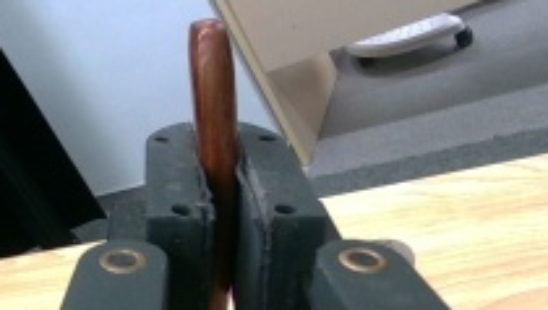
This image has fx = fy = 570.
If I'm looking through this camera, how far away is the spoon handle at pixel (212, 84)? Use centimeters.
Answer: The spoon handle at pixel (212, 84) has a depth from the camera of 9.2 cm.
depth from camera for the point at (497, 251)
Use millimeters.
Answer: The point at (497, 251) appears at a camera distance of 352 mm.
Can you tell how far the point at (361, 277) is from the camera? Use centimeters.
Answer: From the viewpoint of this photo, the point at (361, 277) is 7.2 cm away.
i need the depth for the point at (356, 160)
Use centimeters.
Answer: From the viewpoint of this photo, the point at (356, 160) is 162.9 cm away.
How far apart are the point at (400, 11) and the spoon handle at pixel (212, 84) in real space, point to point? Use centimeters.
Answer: The distance of the point at (400, 11) from the spoon handle at pixel (212, 84) is about 141.6 cm.
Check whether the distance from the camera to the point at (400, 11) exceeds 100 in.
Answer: No.
